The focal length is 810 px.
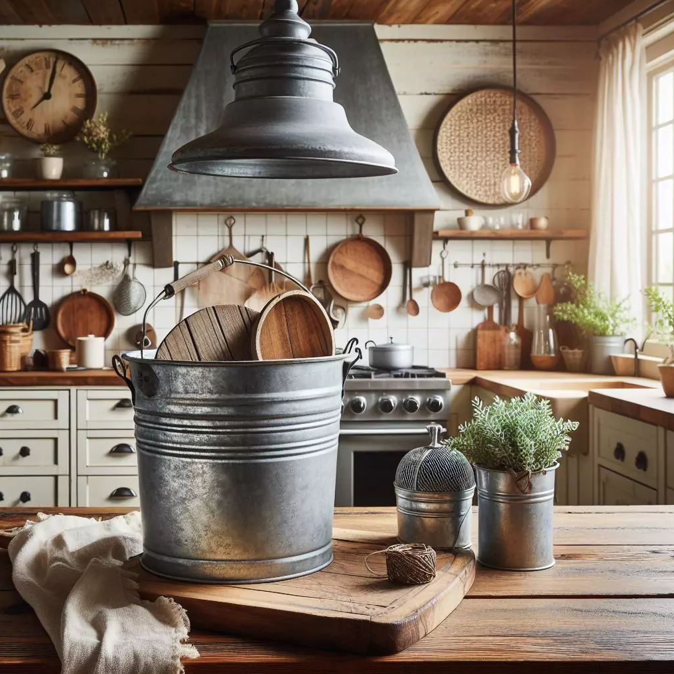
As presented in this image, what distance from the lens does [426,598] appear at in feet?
3.34

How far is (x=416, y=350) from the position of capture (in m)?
4.42

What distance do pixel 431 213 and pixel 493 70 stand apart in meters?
0.93

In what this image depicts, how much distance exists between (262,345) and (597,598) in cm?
62

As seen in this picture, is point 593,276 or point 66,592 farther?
point 593,276

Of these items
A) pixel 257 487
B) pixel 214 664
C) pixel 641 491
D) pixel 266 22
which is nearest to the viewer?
pixel 214 664

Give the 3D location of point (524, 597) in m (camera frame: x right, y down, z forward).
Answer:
(0.26, 0.35, 1.10)

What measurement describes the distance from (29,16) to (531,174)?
109 inches

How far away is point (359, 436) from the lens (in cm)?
364

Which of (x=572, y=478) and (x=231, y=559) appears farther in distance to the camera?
(x=572, y=478)

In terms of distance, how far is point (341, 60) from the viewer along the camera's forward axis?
4.09m

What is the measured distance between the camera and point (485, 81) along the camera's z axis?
174 inches

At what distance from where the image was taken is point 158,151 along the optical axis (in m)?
4.06

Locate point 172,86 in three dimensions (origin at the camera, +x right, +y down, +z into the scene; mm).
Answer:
(-877, -1338, 4305)

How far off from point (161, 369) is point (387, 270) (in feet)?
10.9

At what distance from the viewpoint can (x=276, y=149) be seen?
3.98ft

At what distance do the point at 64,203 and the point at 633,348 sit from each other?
2981 mm

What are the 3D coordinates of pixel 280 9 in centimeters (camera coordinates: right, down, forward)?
(-10, -55, 136)

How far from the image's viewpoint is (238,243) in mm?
4336

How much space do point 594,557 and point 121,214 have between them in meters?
3.53

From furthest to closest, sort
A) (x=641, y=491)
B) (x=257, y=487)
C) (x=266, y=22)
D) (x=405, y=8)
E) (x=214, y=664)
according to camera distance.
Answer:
(x=405, y=8)
(x=641, y=491)
(x=266, y=22)
(x=257, y=487)
(x=214, y=664)

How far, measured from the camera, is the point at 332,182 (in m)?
4.00

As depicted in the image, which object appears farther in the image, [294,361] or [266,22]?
[266,22]
